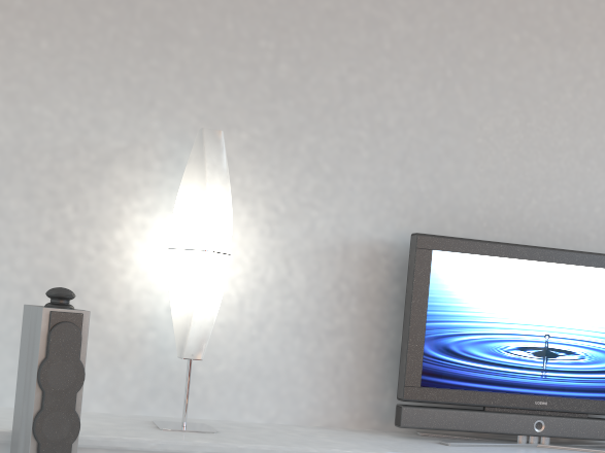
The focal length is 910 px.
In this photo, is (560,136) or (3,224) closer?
(3,224)

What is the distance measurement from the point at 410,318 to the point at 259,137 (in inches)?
41.9

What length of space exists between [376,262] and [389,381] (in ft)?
1.85

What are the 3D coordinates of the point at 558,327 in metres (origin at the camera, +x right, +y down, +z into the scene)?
(1.17, 0.47, 4.32)

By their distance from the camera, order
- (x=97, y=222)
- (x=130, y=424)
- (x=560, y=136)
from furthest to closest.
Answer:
(x=560, y=136), (x=97, y=222), (x=130, y=424)

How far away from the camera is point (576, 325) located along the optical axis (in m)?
4.35

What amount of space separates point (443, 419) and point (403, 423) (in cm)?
19

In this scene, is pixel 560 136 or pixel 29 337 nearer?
pixel 29 337

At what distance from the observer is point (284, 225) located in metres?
4.21

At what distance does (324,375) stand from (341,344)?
0.54 ft

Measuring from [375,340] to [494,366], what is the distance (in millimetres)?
543

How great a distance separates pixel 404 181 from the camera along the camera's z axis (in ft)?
14.4

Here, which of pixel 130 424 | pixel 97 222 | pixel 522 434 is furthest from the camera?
pixel 522 434

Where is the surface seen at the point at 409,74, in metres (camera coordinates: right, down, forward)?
(0.50, -0.71, 4.44)

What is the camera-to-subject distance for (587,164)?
15.4 ft

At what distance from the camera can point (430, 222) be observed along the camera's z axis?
14.5ft

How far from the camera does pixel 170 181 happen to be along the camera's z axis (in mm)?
4058

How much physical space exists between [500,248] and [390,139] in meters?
0.72

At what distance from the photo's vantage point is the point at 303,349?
4.20 m

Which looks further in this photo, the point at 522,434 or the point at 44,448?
the point at 522,434

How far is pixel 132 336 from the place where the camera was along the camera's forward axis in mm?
3963

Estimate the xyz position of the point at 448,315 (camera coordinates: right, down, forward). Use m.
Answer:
(0.65, 0.40, 4.16)

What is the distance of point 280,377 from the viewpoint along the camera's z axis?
4157mm
